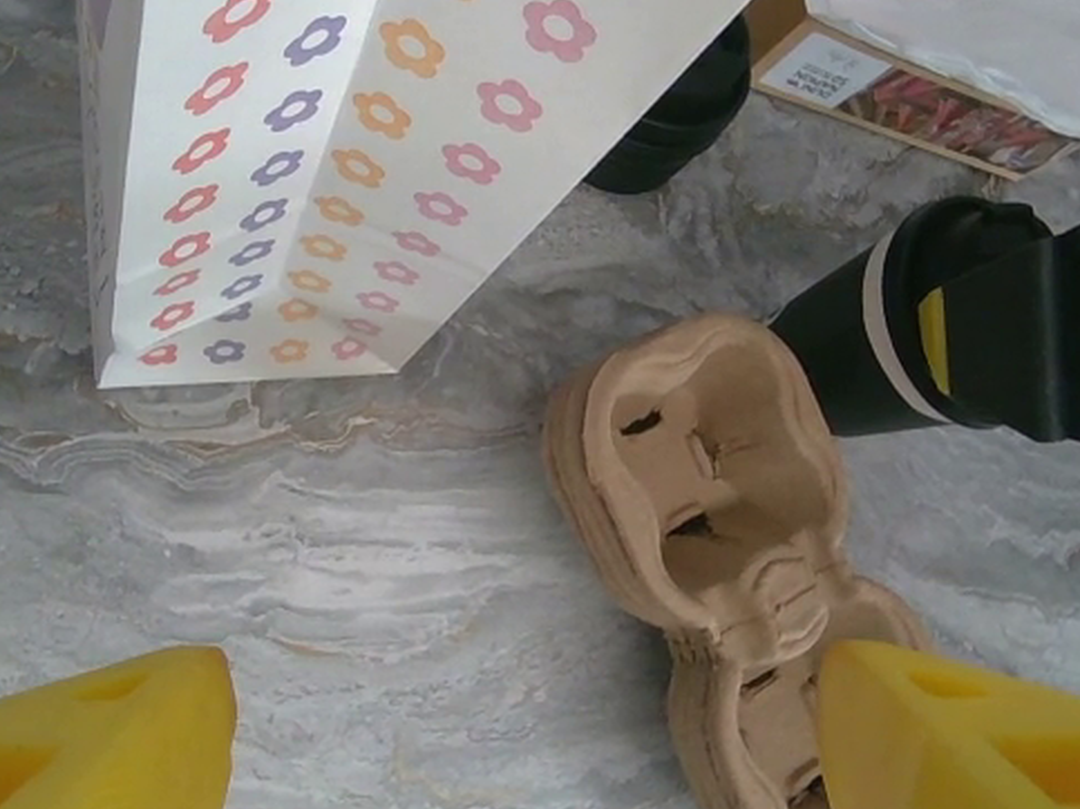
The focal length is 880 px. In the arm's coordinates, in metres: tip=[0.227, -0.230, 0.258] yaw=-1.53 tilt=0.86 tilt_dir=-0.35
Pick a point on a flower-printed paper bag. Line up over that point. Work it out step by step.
Flower-printed paper bag: at (367, 41)
Where the gripper would land: (242, 676)
Gap right in the image ≈ -0.009 m, after correcting for the viewing angle (in raw pixels, the point is right of the landing spot)
Gap up in the image ≈ 0.125 m
Image right, in the arm's axes = (cos(yaw), sin(yaw)) = (cos(-1.53), sin(-1.53)) = (0.041, -0.999)
Image up, in the arm's axes = (-sin(yaw), cos(yaw)) = (0.999, 0.041)
Move = gap right × image right + gap up × image up = -0.009 × (0.041, -0.999) + 0.125 × (0.999, 0.041) = (0.125, 0.014) m
Goal = tip + move = (0.227, -0.230) + (0.125, 0.014) = (0.352, -0.216) m
Length of the move = √(0.125² + 0.014²) = 0.126 m
Lined up already (within 0.02 m)? 0.126 ≥ 0.02, so no
